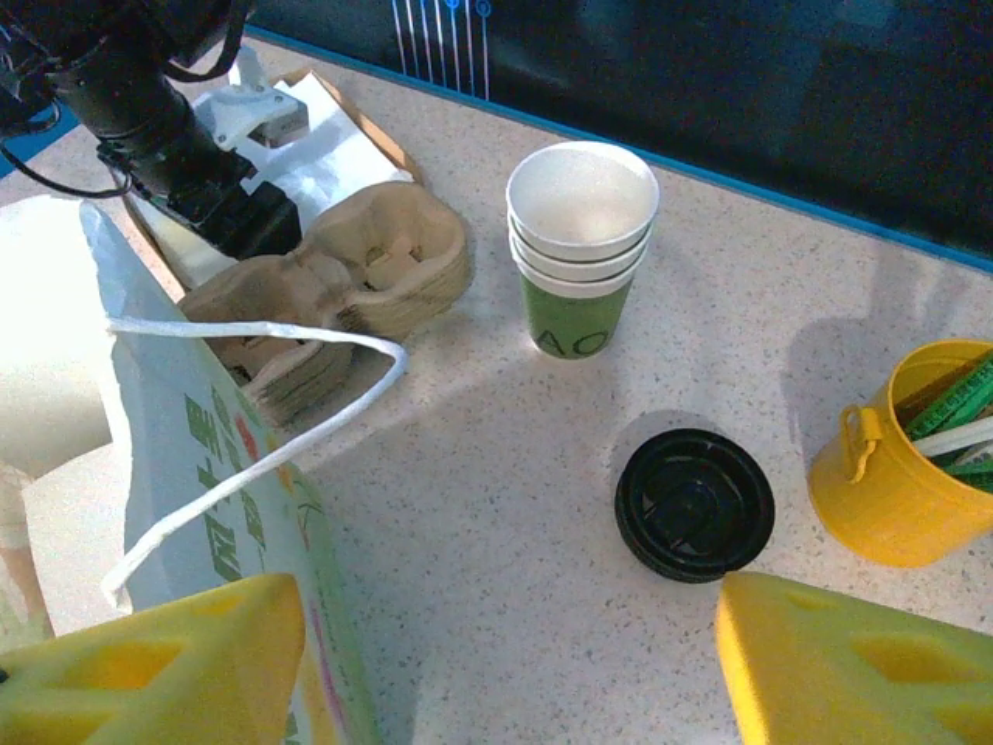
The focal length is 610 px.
Prompt: Judging by the camera view, is the round black plastic lid within 7 inches of the gripper's fingertips, straight-line?
1) No
2) Yes
Response: 1

Prompt: If the robot picked up the round black plastic lid, would it need to carry it left or right to reach the yellow cup?
1) right
2) left
Response: 1

